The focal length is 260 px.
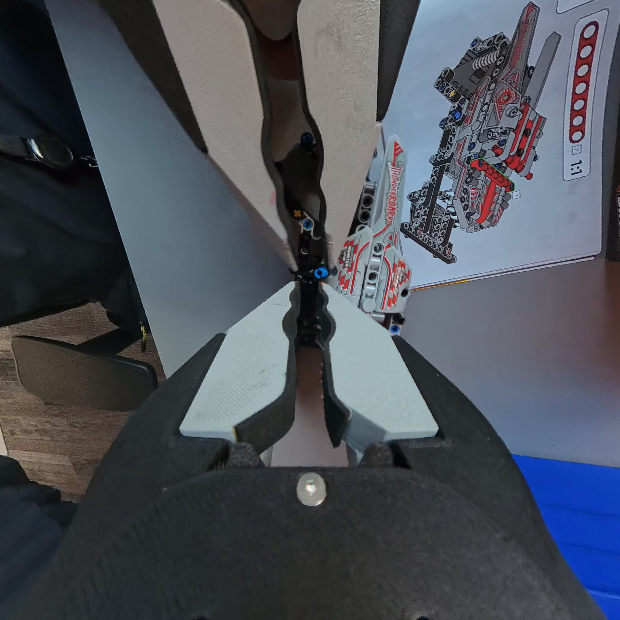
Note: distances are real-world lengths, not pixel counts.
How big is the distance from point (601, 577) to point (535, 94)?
0.872 ft

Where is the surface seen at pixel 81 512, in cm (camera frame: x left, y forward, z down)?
(4.3, 4.9, 3.8)

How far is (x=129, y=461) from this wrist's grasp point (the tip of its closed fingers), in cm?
11.3

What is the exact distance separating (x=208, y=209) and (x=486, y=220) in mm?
213

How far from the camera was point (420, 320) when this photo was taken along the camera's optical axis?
0.209m

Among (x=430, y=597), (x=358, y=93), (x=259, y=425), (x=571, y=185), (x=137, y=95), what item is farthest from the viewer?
(x=137, y=95)

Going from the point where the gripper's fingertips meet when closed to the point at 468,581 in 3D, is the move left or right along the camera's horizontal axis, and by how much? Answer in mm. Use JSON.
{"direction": "right", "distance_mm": 25}

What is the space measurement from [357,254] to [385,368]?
0.276 feet

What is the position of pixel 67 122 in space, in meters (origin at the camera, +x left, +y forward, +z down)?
(0.225, 0.241, -0.174)

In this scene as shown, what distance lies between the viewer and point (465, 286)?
7.67 inches

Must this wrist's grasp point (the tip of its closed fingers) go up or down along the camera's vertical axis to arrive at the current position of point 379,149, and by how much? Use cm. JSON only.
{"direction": "up", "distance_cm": 8.9}

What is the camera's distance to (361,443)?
0.229ft

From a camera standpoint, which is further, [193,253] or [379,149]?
[193,253]

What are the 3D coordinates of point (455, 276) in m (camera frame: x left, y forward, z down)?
(-0.109, 0.194, -0.025)

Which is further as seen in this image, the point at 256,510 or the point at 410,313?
the point at 410,313

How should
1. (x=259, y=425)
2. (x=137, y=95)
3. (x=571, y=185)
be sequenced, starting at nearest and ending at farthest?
1. (x=259, y=425)
2. (x=571, y=185)
3. (x=137, y=95)

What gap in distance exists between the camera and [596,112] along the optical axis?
15.1cm

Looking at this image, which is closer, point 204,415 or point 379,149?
point 204,415

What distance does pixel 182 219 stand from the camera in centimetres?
22.8

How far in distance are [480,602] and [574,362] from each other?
23.2 centimetres

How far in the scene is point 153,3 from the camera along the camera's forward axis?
0.075m

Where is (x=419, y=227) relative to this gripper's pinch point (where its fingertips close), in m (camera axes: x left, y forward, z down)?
(-0.080, 0.037, -0.046)

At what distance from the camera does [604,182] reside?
6.30 inches

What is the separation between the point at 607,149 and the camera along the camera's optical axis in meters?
0.155

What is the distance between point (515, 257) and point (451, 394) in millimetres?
161

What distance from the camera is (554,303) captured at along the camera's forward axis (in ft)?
0.608

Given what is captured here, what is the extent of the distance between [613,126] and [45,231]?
0.441 metres
